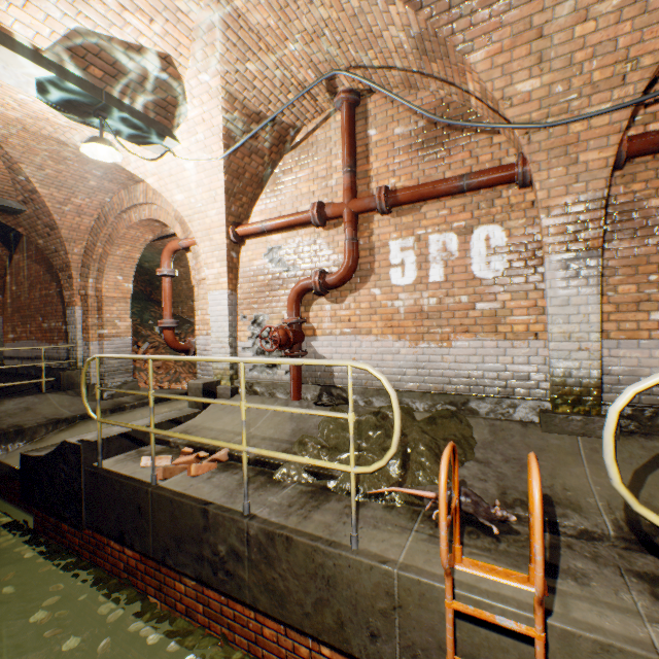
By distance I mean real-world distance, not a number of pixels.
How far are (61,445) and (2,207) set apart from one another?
6.09m

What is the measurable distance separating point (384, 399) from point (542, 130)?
342 cm

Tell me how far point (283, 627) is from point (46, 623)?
4375 millimetres

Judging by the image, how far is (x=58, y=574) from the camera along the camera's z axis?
4.37 metres

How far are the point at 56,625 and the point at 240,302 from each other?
510cm

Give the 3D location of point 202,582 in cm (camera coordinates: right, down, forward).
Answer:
(-118, 234, 305)

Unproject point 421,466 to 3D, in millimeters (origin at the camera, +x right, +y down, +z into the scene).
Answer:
(858, 1280, 3068)

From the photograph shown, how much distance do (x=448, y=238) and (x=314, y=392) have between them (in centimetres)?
282

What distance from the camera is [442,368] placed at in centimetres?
416

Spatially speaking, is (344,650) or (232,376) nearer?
(344,650)

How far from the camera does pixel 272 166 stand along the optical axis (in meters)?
5.38

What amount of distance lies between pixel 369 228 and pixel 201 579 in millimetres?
4357

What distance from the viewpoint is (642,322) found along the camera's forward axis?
326 centimetres

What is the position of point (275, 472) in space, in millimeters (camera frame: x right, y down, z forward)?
(-582, 1535, 3547)

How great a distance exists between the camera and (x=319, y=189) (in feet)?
16.3

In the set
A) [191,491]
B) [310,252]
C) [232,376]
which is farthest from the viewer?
[232,376]

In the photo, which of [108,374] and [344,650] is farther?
[108,374]

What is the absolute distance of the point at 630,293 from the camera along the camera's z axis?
3295mm

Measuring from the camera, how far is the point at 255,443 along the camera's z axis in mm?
4152

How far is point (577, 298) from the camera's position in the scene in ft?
11.0

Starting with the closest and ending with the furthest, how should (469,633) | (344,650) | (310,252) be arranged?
1. (469,633)
2. (344,650)
3. (310,252)

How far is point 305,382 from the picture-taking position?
514cm
